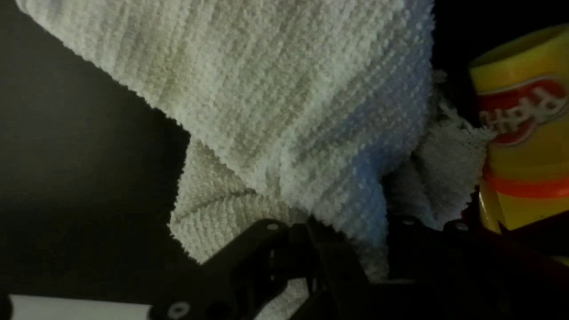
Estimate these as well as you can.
distance camera to the spot at x=296, y=66: 12 cm
straight-line distance the spot at x=264, y=82 to the spot at x=51, y=265: 18 cm
more remote of the spot at x=264, y=82 and the spot at x=66, y=62: the spot at x=66, y=62
point-to-point distance the spot at x=2, y=272–the spot at x=71, y=276: 4 cm
the spot at x=51, y=265 depth: 20 cm
distance camera to the spot at x=71, y=276: 20 cm
the spot at x=411, y=58 depth estimate: 11 cm
camera-to-spot at x=2, y=272 distance: 20 cm
